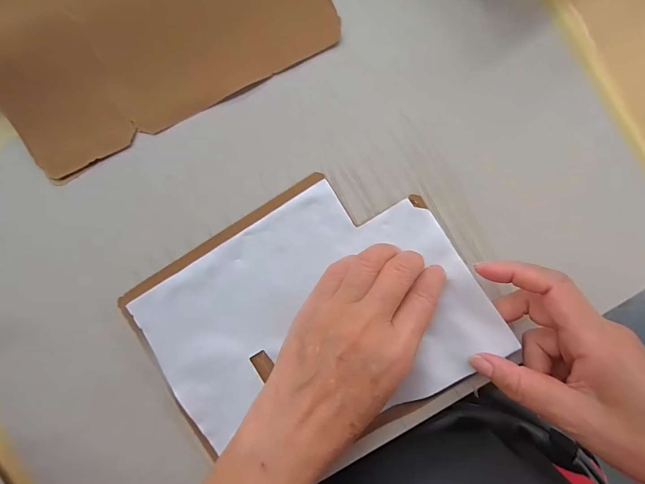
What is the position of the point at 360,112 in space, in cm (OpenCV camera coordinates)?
(3.0, -10.1, 25.4)

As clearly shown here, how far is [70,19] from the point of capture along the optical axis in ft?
0.779

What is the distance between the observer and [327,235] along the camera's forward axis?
254 millimetres

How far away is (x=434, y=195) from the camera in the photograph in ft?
0.833

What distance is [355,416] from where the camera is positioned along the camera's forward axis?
7.16 inches

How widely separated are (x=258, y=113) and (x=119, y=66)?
0.355ft

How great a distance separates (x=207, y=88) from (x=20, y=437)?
32.3 centimetres

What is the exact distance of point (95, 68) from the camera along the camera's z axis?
243mm

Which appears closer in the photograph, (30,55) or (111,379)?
(30,55)

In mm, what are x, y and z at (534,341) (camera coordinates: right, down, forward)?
(149, 70, 229)

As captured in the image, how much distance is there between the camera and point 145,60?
252mm

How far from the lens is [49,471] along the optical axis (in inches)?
10.85

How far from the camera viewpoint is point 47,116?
241 millimetres

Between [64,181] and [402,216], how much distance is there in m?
0.264

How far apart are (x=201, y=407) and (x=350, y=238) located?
0.572 ft

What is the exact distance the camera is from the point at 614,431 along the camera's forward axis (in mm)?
173

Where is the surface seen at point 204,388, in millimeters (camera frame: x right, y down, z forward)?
(-91, 112, 250)

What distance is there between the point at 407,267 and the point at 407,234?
0.203 feet

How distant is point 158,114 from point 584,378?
336mm

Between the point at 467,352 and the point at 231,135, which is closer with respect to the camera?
the point at 467,352
